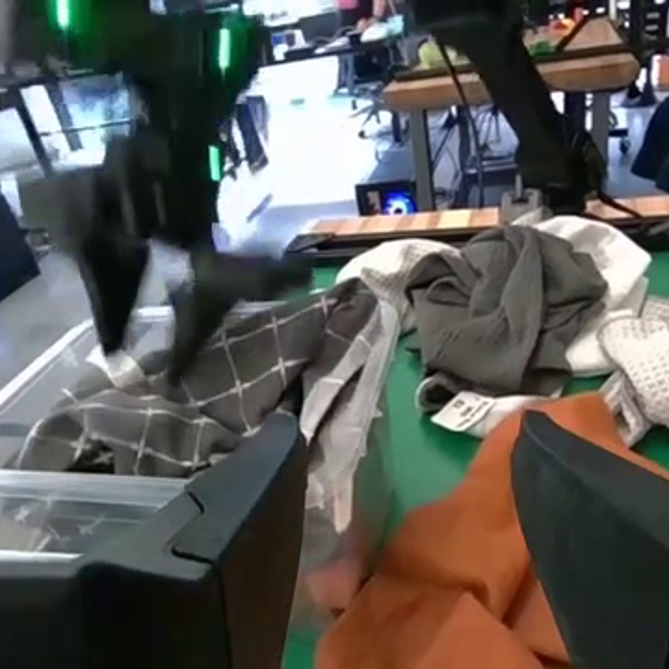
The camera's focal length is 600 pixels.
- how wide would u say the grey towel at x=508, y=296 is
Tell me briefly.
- Somewhere near 173 mm.
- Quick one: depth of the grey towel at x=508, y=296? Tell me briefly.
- 548 mm.
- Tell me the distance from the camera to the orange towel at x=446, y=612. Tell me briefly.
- It's about 349 mm away.
